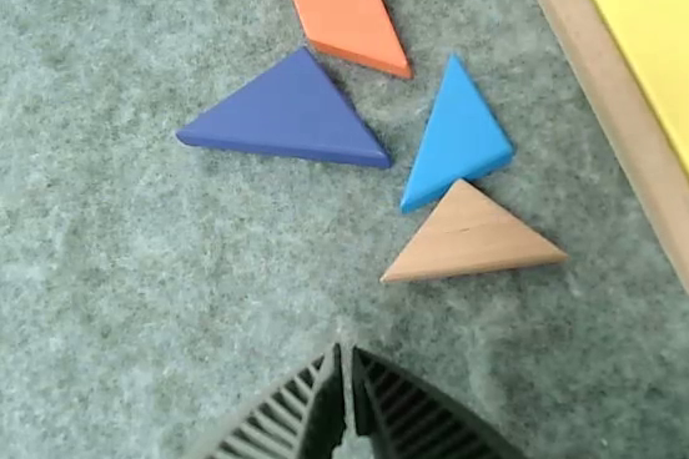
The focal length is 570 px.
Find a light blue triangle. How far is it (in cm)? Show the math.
Pixel: (456, 137)
Edges: (423, 131), (509, 160)
Size in pixels = √((509 - 423)² + (160 - 131)²) = 91 px
Physical size ≈ 2.4 cm
Depth = focal length · physical size / size in pixels = 570 · 2.4 / 91 = 15.0 cm
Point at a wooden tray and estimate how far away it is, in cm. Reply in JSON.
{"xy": [614, 137], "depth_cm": 14.6}
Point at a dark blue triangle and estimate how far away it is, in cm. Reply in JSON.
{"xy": [290, 112], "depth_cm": 15.9}
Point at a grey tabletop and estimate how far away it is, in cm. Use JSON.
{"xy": [126, 287], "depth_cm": 16.5}
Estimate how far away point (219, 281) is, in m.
0.160
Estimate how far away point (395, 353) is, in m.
0.147
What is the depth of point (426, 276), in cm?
14.7
